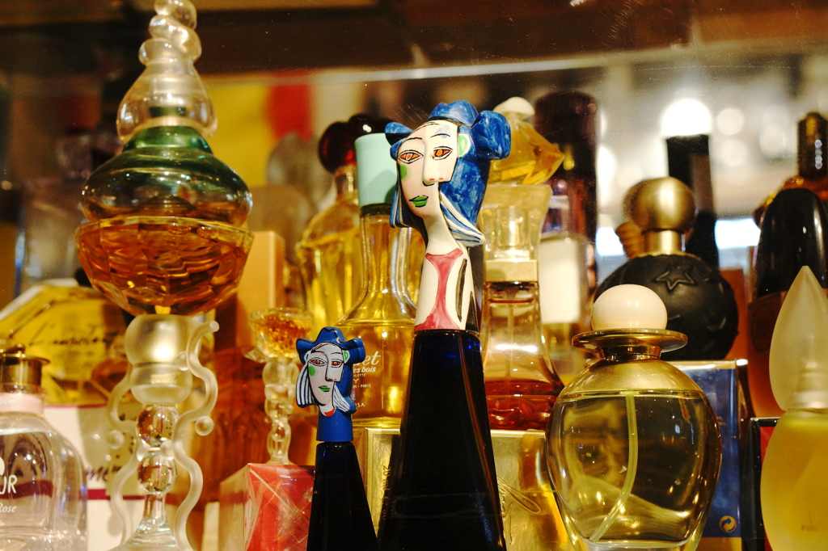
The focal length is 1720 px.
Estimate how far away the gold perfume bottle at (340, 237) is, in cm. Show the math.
Endpoints: (351, 116), (318, 331)
Physical span ≈ 8.7 cm
Span in pixels = √((351 − 318)² + (331 − 116)²) = 218 px
Depth = focal length × physical span ÷ span in pixels = 1720 × 8.7 ÷ 218 = 68.6 cm
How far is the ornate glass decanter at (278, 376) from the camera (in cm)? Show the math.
Endpoints: (281, 308), (270, 464)
Physical span ≈ 5.6 cm
Span in pixels = √((281 − 270)² + (464 − 308)²) = 156 px
Depth = focal length × physical span ÷ span in pixels = 1720 × 5.6 ÷ 156 = 61.7 cm
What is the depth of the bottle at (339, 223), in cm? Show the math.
Endpoints: (352, 116), (317, 332)
Physical span ≈ 8.7 cm
Span in pixels = √((352 − 317)² + (332 − 116)²) = 219 px
Depth = focal length × physical span ÷ span in pixels = 1720 × 8.7 ÷ 219 = 68.3 cm
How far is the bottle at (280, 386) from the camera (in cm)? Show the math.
Endpoints: (292, 307), (267, 462)
Physical span ≈ 5.6 cm
Span in pixels = √((292 − 267)² + (462 − 307)²) = 157 px
Depth = focal length × physical span ÷ span in pixels = 1720 × 5.6 ÷ 157 = 61.4 cm
